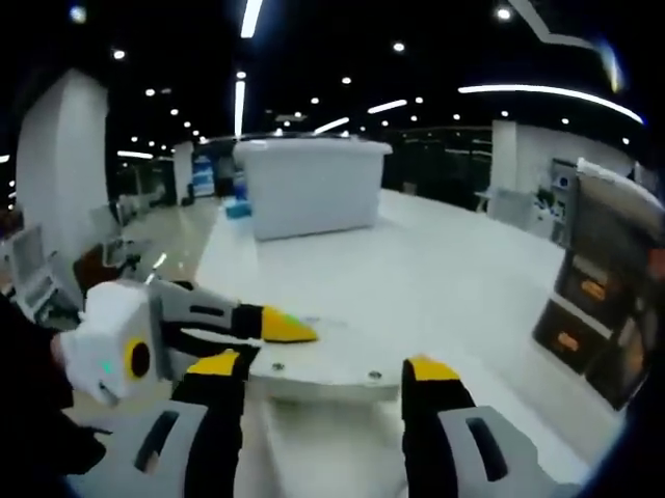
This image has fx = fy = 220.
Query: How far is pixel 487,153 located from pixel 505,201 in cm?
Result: Roughly 347.9cm
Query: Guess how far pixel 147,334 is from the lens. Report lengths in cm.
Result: Roughly 10.3cm
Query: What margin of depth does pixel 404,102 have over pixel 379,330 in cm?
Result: Roughly 352.8cm
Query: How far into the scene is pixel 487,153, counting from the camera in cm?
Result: Roughly 363.8cm
